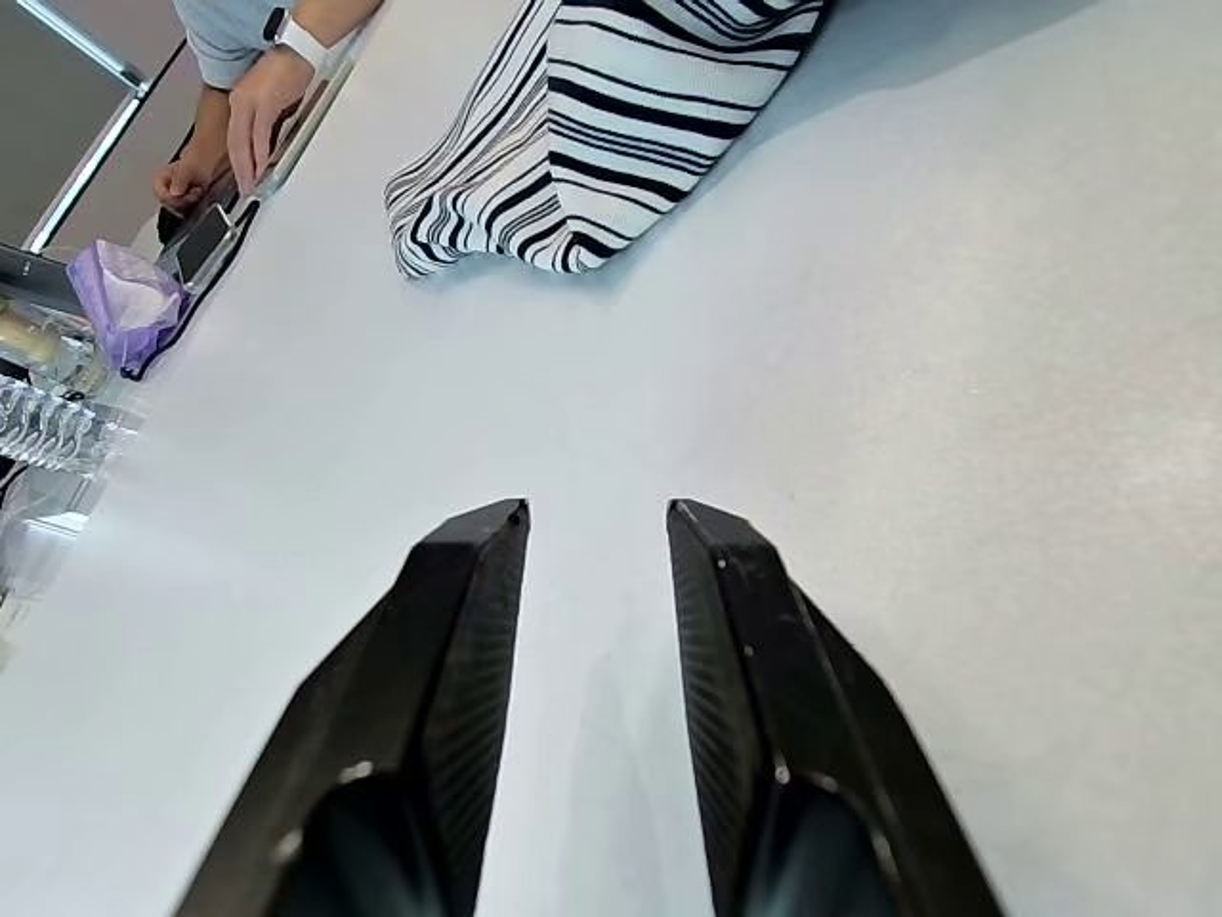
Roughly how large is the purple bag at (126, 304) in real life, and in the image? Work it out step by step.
True size: about 11.5 cm
Opposite edges: (77, 255), (163, 341)
Size in pixels = sqrt((163 - 77)^2 + (341 - 255)^2) = 122 px
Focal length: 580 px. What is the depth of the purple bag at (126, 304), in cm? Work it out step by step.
Distance from the camera = focal length * true size / size in pixels = 580 * 11.5 / 122 = 54.7 cm
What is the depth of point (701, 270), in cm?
17.4
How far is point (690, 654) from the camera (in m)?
0.085
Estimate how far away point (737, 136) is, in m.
0.188
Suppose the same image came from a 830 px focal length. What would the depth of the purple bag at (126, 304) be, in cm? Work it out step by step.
Distance from the camera = focal length * true size / size in pixels = 830 * 11.5 / 122 = 78.2 cm
